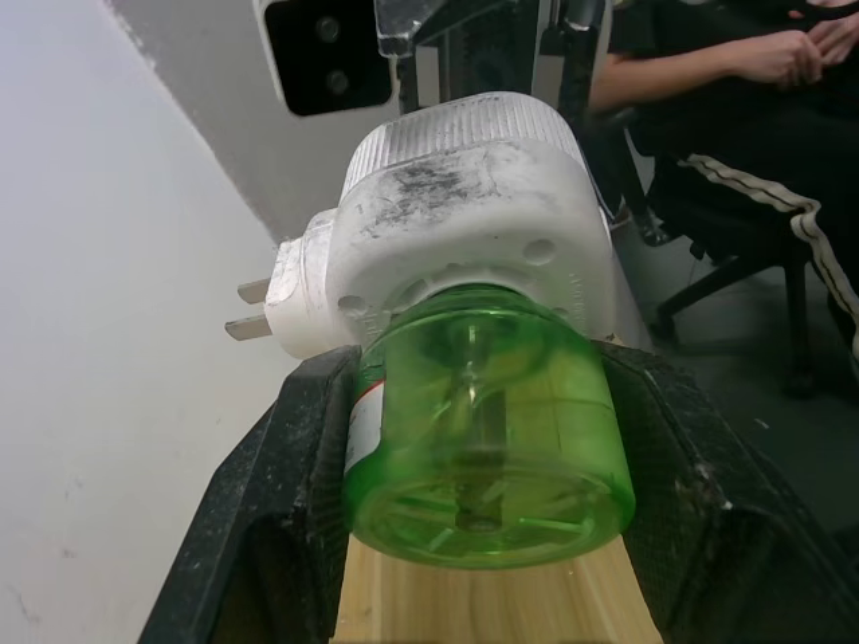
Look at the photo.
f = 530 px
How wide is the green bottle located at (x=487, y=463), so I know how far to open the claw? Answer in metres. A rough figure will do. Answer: 0.04 metres.
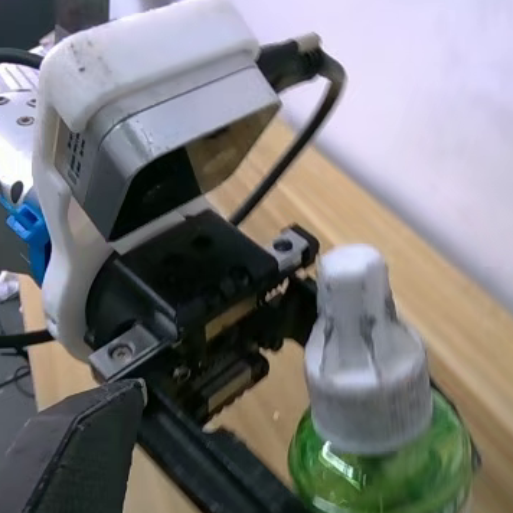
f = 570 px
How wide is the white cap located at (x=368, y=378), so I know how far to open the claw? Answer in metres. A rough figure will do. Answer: 0.03 metres.
